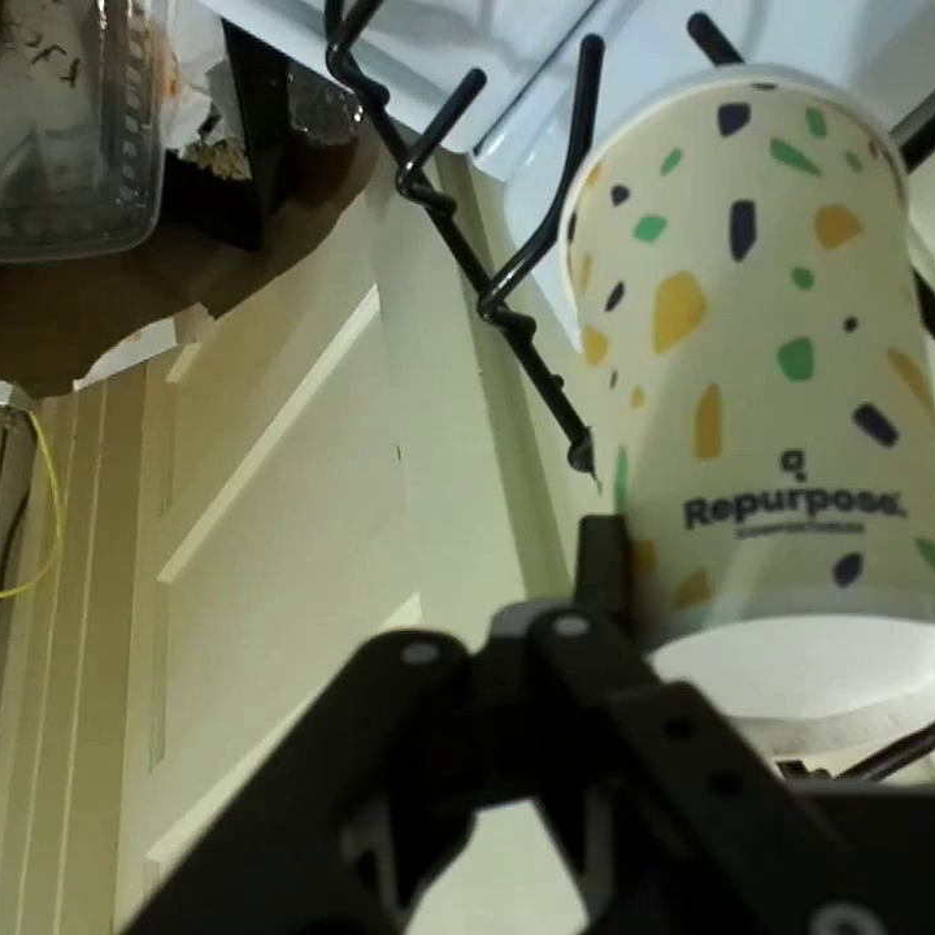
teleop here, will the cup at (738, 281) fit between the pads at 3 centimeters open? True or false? False
